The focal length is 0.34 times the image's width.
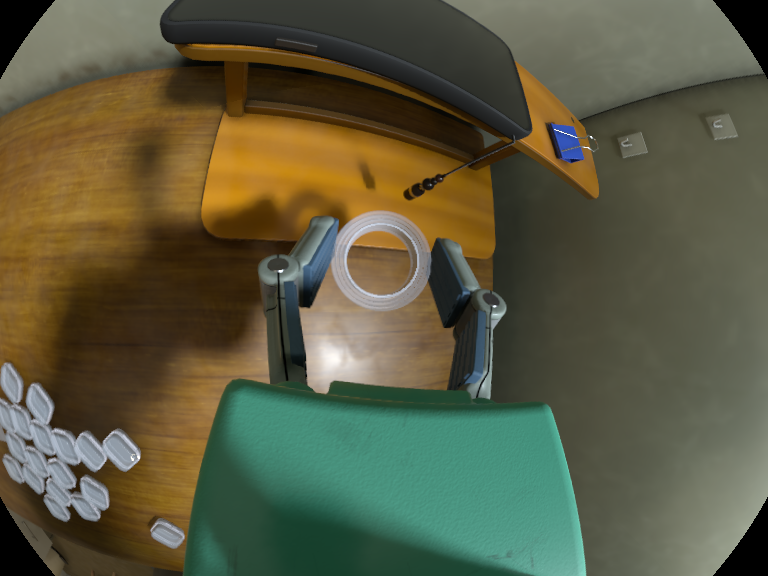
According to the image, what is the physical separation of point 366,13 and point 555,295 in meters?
0.352

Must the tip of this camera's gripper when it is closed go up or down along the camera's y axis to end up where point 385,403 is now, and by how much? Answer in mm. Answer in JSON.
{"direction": "down", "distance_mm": 36}

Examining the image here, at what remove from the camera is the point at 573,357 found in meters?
0.267

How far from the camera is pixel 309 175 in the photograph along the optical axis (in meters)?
0.200

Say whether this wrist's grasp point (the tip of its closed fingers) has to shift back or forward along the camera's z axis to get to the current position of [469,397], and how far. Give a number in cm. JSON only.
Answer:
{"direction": "back", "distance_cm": 7.2}

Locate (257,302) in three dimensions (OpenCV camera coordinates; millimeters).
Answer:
(-100, 11, 192)

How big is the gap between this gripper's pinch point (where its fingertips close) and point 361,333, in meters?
0.120

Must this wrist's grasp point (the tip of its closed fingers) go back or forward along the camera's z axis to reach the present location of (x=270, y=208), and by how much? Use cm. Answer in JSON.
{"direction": "forward", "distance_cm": 6.0}

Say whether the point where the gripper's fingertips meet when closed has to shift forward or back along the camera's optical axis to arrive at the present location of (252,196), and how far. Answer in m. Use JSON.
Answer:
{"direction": "forward", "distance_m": 0.053}

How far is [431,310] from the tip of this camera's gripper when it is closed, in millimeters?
152

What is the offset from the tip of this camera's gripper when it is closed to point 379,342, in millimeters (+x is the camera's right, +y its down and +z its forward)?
(-4, 65, 113)

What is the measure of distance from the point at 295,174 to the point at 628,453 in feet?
1.515

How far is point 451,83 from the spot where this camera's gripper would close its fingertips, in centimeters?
8.3

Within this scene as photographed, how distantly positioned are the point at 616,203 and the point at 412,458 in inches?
13.51

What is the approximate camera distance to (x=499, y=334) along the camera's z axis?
1.264 ft

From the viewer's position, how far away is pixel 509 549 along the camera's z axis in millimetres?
24

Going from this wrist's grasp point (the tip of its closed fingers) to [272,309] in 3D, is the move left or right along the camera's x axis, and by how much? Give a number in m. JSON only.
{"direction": "left", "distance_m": 0.036}

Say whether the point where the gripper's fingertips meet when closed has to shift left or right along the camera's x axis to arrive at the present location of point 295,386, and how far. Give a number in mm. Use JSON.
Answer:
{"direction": "left", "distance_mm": 21}

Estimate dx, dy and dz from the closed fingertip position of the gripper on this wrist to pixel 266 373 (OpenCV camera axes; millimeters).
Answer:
(-96, 85, 68)

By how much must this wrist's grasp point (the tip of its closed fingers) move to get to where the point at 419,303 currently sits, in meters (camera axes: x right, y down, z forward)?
(0.035, 0.030, 0.132)
